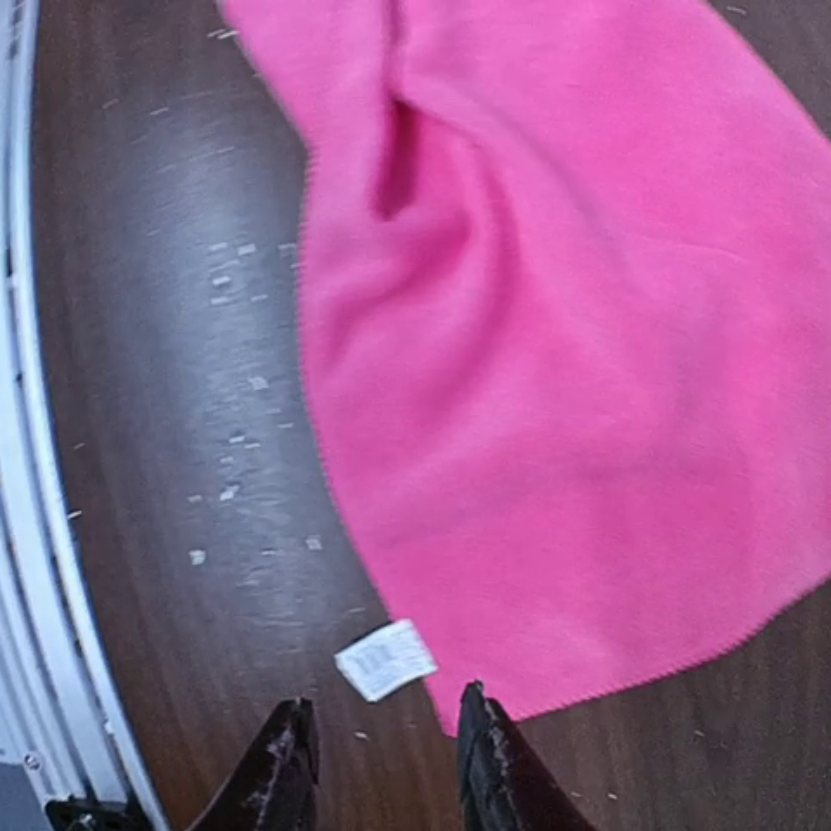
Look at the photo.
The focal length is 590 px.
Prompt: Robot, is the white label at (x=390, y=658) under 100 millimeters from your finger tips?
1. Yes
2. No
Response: 2. No

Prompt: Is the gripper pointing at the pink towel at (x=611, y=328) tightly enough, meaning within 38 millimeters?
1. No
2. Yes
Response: 1. No

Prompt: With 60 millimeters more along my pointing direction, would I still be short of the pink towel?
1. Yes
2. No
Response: 1. Yes

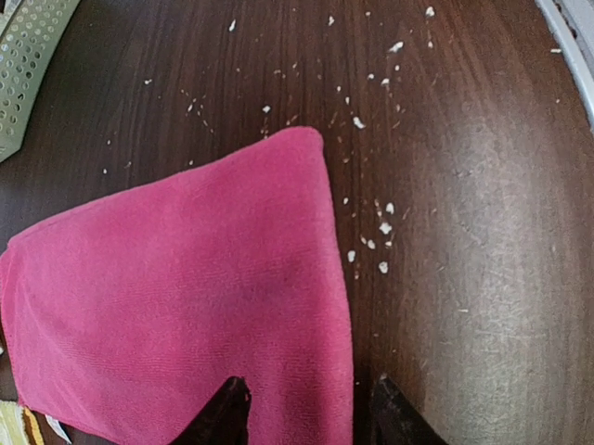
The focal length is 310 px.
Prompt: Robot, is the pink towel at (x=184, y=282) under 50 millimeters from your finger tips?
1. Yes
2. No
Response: 2. No

